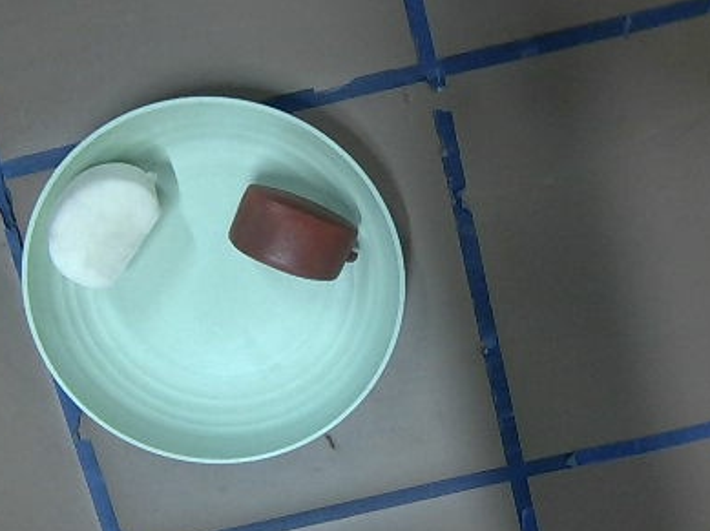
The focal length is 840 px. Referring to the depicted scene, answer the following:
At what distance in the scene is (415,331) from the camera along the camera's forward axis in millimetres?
462

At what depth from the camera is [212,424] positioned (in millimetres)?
464

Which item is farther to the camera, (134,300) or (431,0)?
(134,300)

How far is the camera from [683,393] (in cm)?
47.0

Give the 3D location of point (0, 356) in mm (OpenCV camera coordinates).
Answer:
(-192, 49, 466)

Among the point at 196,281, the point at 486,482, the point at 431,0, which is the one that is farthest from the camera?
the point at 486,482

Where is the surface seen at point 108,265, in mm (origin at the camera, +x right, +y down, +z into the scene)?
(-126, 0, 440)

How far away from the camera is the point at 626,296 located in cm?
45.5

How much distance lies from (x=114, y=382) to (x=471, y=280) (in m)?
0.199

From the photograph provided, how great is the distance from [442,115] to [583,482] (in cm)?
22.8

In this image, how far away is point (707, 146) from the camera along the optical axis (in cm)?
43.2

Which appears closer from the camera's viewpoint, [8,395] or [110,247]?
[110,247]

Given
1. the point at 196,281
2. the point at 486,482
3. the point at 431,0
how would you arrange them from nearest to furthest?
the point at 431,0 < the point at 196,281 < the point at 486,482

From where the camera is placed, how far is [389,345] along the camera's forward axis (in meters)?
0.439

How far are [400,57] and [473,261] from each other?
0.114 metres

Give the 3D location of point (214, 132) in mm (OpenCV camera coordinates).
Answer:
(-70, -67, 427)

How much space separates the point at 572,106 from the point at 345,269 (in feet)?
0.472

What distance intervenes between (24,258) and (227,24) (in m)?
0.156

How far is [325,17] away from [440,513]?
0.937 ft

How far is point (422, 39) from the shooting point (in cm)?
41.9

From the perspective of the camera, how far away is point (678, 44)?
0.419m

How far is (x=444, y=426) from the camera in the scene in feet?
1.567

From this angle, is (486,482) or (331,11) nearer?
(331,11)
